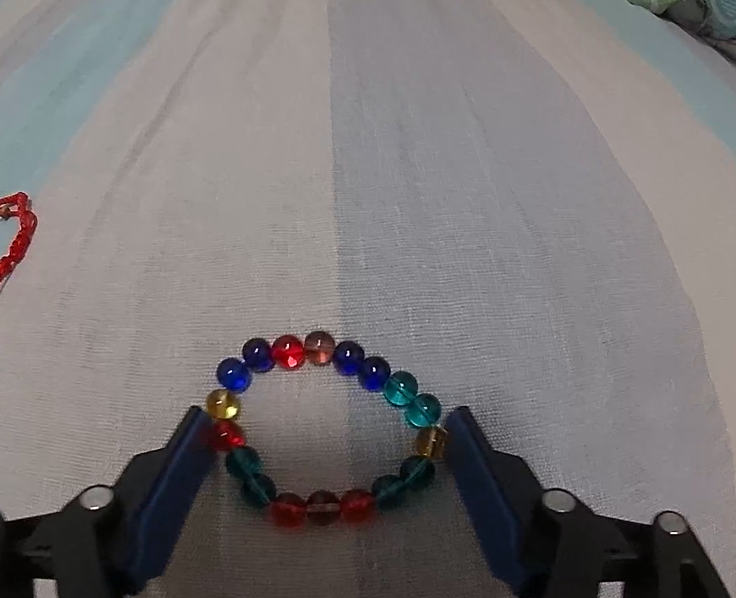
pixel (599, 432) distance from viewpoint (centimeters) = 12
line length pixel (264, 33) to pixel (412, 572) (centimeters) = 30
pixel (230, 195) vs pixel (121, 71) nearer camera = pixel (230, 195)
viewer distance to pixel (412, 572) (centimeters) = 10
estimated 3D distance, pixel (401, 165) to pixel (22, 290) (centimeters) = 17
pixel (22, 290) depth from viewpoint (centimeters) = 13
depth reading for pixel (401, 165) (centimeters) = 17
